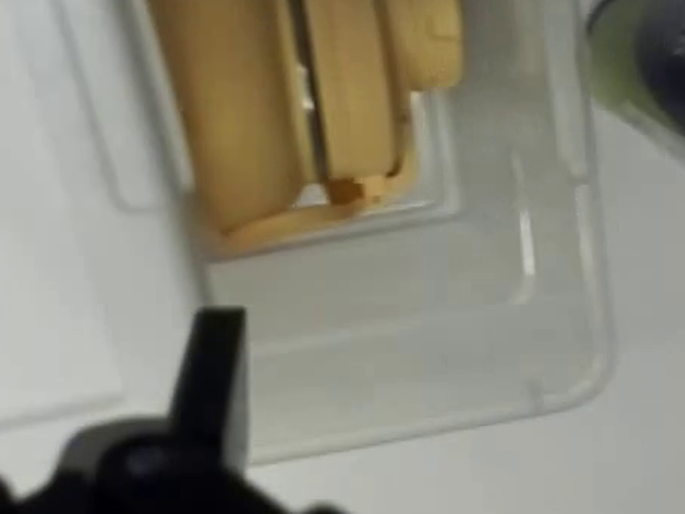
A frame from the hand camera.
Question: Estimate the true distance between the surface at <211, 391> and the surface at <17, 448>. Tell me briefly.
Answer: Somewhere around 0.178m.

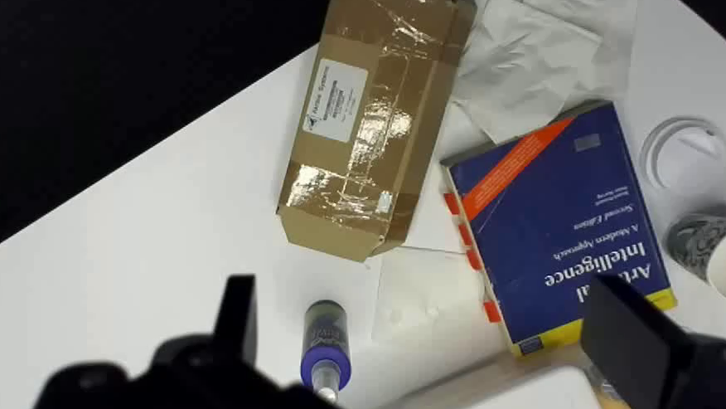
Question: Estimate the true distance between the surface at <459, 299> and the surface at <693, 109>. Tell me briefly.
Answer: Somewhere around 0.328m.

